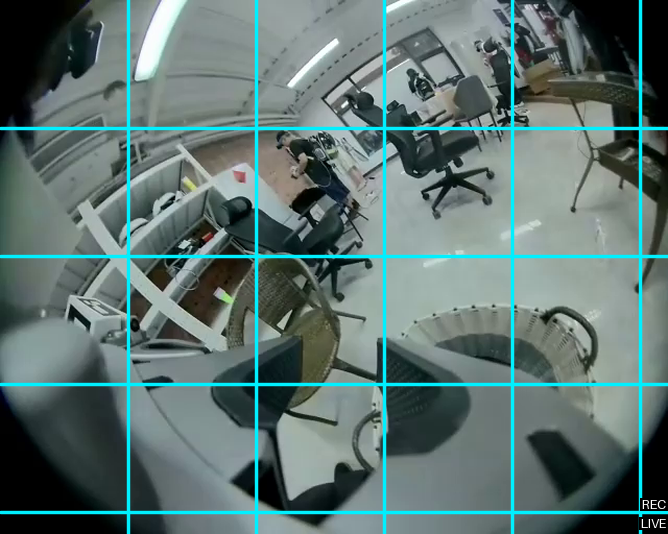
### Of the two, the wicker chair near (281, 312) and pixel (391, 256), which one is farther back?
I think pixel (391, 256).

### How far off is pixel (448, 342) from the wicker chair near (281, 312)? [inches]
approx 27.0 inches

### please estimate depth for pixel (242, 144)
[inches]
It's roughly 87.0 inches from the lens.

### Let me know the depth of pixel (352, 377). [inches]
28.4 inches.

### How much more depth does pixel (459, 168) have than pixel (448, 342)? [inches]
It's 36.2 inches farther away.

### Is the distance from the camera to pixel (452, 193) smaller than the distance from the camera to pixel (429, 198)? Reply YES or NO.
YES.

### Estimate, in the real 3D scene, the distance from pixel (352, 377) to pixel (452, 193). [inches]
I'd say 62.3 inches.

